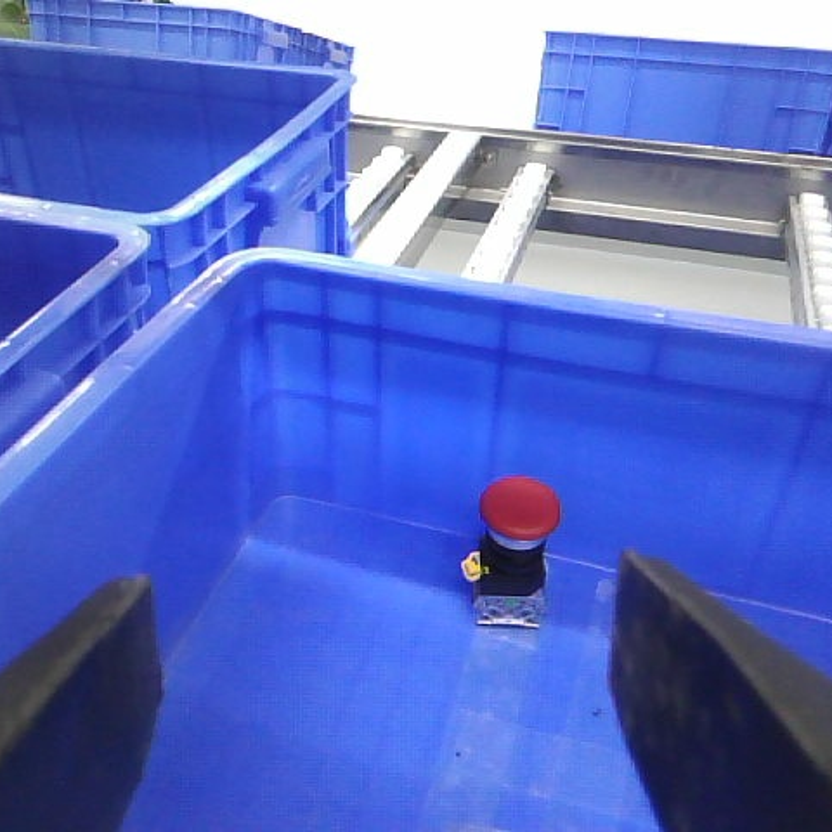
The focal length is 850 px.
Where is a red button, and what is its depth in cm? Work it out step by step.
Location: (520, 507)
Edge pixels: (481, 507), (560, 507)
Apparent size = 560 − 481 = 79 px
Actual size ≈ 3.6 cm
Depth = focal length × actual size ÷ apparent size = 850 × 3.6 ÷ 79 = 38.7 cm
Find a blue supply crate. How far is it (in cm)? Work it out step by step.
Location: (643, 87)
Edge pixels: (541, 82), (830, 103)
Apparent size = √((830 − 541)² + (103 − 82)²) = 290 px
Actual size ≈ 35.8 cm
Depth = focal length × actual size ÷ apparent size = 850 × 35.8 ÷ 290 = 104.9 cm
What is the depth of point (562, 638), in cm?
42.1
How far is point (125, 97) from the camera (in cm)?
74.1
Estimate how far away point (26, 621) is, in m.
0.303
